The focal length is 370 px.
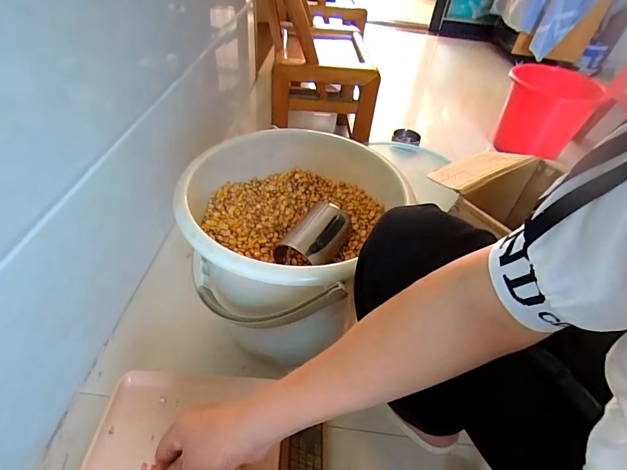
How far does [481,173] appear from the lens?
24.04 inches

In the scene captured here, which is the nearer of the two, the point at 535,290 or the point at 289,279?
the point at 535,290

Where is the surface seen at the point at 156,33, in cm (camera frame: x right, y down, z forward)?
(-52.6, -67.7, 124.3)

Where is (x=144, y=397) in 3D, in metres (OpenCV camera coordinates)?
(-0.231, 0.223, 0.507)

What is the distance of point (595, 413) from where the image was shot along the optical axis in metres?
0.241

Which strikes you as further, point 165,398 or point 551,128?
point 551,128

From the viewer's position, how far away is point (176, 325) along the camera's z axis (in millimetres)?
750

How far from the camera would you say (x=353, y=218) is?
64.0 centimetres

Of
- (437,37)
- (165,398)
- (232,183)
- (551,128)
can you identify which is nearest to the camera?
(165,398)

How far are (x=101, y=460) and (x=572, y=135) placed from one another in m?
1.482

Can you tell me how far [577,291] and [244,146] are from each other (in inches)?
21.18

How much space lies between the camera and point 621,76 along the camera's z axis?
44.85 inches

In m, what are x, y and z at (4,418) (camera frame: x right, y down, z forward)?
(-0.415, 0.246, 0.498)

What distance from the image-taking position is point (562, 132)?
1211 mm

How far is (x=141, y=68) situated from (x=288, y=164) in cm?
94.5

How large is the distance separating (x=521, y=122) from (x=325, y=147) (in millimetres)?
861

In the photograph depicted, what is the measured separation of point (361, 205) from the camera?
0.652 metres

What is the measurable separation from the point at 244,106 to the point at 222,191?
4.588ft

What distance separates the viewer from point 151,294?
77.6 cm

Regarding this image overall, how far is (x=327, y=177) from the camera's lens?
2.296 feet

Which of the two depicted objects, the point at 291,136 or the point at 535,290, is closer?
the point at 535,290

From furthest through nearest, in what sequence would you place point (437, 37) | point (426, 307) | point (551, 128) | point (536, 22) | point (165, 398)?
point (437, 37)
point (536, 22)
point (551, 128)
point (165, 398)
point (426, 307)

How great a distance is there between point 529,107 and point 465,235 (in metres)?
1.054
